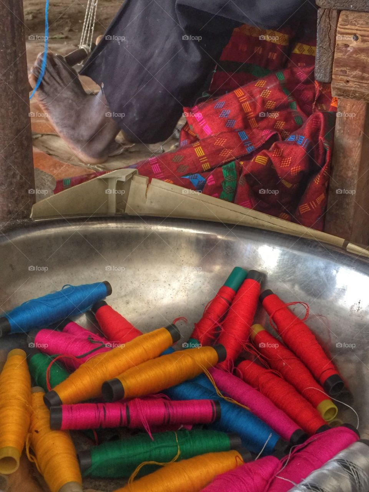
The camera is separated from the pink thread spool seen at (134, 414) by 771 mm.
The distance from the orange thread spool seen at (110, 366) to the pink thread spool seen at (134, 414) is 57 mm.
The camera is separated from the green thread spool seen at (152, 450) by 752 mm.
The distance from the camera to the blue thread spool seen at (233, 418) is 796 mm.
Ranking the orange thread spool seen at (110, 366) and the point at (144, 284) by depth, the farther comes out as the point at (144, 284).
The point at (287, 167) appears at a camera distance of 1147 mm.
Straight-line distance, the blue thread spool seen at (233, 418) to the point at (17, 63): 435 mm.
